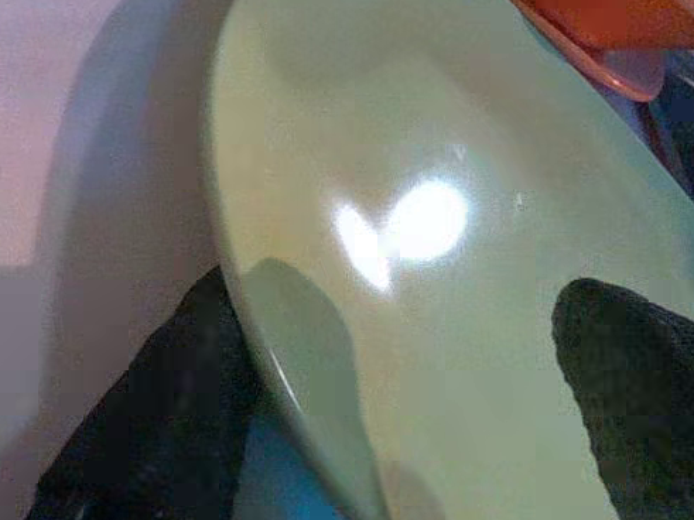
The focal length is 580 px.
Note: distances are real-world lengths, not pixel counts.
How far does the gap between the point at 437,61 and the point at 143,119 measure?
99 mm

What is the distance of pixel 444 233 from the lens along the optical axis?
15.1 centimetres

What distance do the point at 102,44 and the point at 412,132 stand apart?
0.08 m

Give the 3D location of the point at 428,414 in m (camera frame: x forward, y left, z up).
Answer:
(0.114, -0.016, -0.031)

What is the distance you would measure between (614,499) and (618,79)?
0.23 meters

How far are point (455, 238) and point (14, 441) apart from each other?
110 mm

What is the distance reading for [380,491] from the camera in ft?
0.28

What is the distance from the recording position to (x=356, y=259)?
0.13 m

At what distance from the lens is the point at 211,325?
7.6cm

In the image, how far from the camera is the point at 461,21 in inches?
7.23

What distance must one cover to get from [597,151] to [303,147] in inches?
5.60

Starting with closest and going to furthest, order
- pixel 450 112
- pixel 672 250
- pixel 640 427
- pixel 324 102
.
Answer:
pixel 640 427, pixel 324 102, pixel 450 112, pixel 672 250

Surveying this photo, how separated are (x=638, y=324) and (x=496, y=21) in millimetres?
147

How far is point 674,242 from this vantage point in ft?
0.74

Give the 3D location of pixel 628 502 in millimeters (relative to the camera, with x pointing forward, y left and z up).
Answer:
(78, -39, -33)

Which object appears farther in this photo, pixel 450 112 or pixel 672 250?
pixel 672 250

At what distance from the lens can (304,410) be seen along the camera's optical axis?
0.08 m

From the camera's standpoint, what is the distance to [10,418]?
78mm

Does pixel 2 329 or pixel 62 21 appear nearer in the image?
pixel 2 329

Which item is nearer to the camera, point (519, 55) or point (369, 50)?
point (369, 50)

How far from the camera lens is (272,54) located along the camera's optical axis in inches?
4.68

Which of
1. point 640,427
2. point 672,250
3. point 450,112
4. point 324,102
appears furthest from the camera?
point 672,250

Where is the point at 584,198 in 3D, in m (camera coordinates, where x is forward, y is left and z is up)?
(0.207, -0.086, 0.022)
